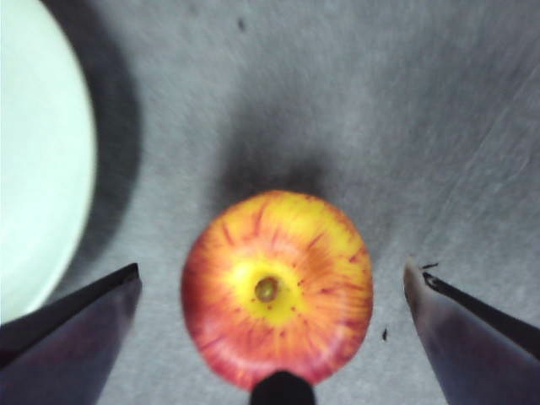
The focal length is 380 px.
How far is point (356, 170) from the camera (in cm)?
18.5
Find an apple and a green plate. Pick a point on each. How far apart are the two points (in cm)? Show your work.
Apple: pixel (277, 288), depth ≈ 12.4 cm
Green plate: pixel (38, 186), depth ≈ 18.1 cm
Difference in the image plane ≈ 11.8 cm
Depth difference = 18.1 - 12.4 = 5.7 cm
Distance = √(difference in the image plane² + depth difference²) = √(11.8² + 5.7²) = 13.1 cm
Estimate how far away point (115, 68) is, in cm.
18.6
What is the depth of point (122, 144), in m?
0.19
